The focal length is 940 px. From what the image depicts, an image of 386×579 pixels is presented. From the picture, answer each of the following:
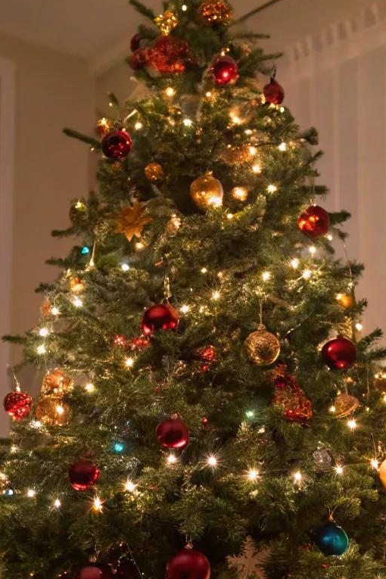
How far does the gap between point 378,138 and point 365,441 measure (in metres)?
1.49

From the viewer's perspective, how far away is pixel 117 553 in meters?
1.96

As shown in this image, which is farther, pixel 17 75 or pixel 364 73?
pixel 17 75

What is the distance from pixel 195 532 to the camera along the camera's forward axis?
5.71 feet

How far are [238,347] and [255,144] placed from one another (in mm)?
562

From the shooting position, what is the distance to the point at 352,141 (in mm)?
3400

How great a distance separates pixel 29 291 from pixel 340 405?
2611mm

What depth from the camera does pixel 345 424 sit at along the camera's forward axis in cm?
210

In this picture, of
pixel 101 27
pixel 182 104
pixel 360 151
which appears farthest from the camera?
pixel 101 27

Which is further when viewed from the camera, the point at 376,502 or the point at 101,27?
the point at 101,27

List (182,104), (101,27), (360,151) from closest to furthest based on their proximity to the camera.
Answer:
(182,104) < (360,151) < (101,27)

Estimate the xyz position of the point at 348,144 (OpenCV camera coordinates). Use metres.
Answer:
(0.55, -0.51, 3.41)

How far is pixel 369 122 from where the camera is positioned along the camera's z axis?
3343 millimetres

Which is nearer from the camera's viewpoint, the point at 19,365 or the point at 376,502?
the point at 376,502

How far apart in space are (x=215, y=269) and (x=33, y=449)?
23.5 inches

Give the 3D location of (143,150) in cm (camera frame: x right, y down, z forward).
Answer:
(-13, -35, 244)

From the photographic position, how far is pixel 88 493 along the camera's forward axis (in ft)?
6.48

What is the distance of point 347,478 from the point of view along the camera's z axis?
190cm

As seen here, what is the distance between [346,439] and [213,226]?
58 cm

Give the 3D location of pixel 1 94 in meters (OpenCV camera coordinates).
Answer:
(-0.90, -0.90, 4.53)

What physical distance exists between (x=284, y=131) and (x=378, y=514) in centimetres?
100

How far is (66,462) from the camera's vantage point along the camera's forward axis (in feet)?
6.68

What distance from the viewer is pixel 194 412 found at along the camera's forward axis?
192cm
